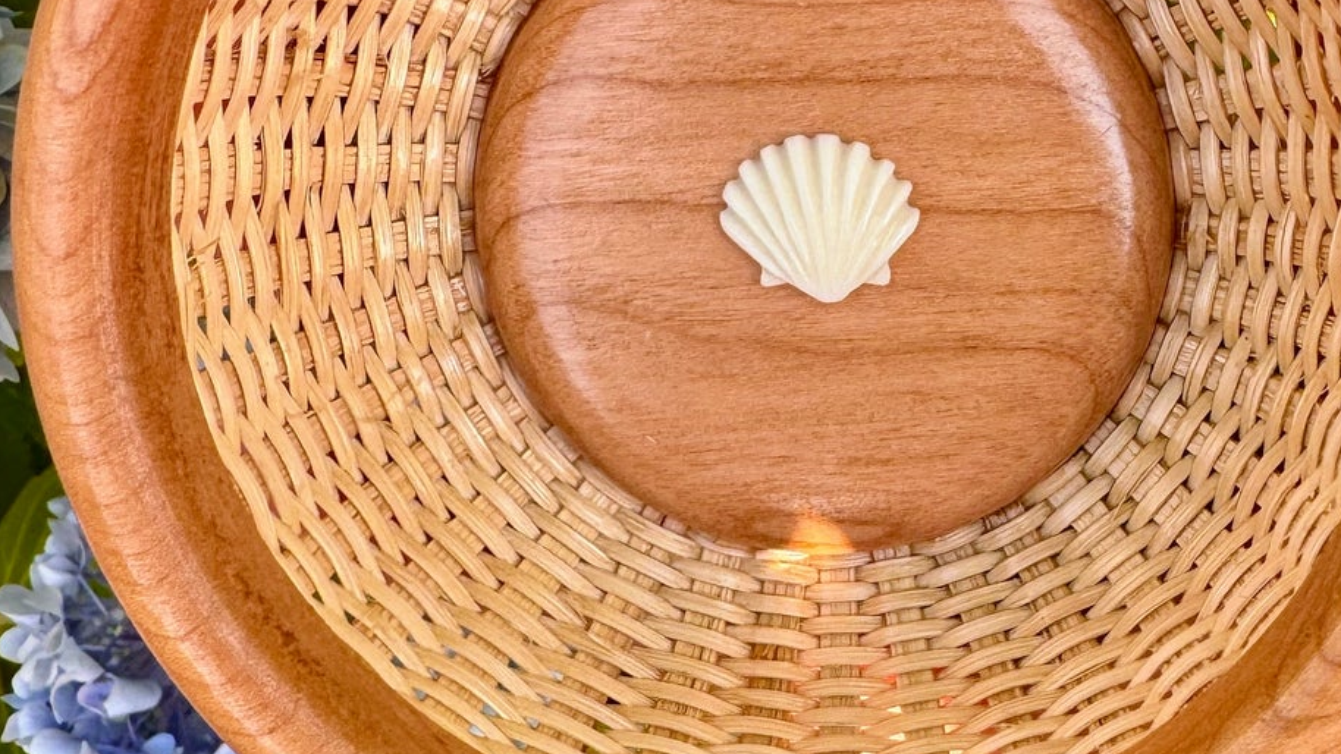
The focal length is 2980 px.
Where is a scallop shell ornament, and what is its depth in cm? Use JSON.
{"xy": [820, 216], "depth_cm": 36.6}
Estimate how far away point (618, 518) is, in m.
0.374
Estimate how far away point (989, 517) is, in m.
0.377
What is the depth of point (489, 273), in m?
0.376
